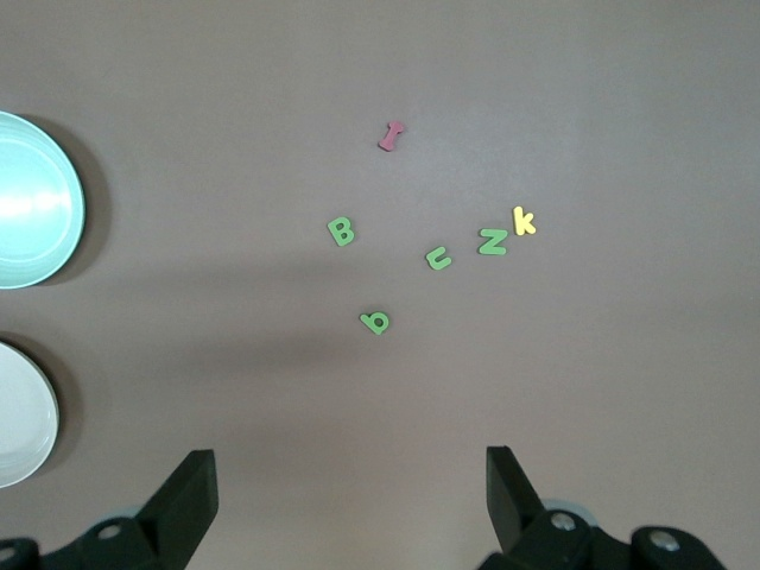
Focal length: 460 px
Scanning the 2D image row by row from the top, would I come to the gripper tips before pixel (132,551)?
yes
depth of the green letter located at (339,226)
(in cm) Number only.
54.0
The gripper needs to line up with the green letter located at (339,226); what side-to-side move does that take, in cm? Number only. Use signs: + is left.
3.7
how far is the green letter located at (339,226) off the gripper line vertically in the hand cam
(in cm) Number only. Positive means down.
-8.7
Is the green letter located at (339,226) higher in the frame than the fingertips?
yes
